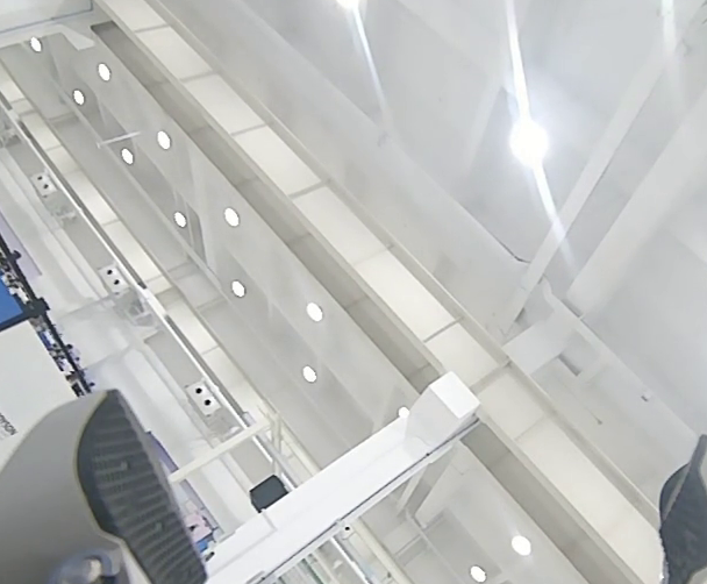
Range to the surface at (9, 414)? (in meters) Round it.
Answer: Its depth is about 3.3m.
Please report the distance between the lens and the surface at (29, 405). (in meters) Round it.
Answer: 3.4m or so.
Less than 12m between the lens and the surface at (404, 279)?
Answer: yes
How far from the camera would you say the surface at (462, 319) is? (in meters) Round it.
Answer: 6.1m.
Roughly how far is the surface at (404, 279) from the surface at (29, 405) in the actual scene? (in meters) Round it.
Answer: Estimated: 3.9m.
I'd like the distance from the camera to the surface at (408, 278). (in meters) Round it.
Answer: It's roughly 6.3m from the lens.
Distance of the surface at (356, 307) relative to the surface at (408, 278)? (in meters) Round it.
Answer: Around 0.7m.
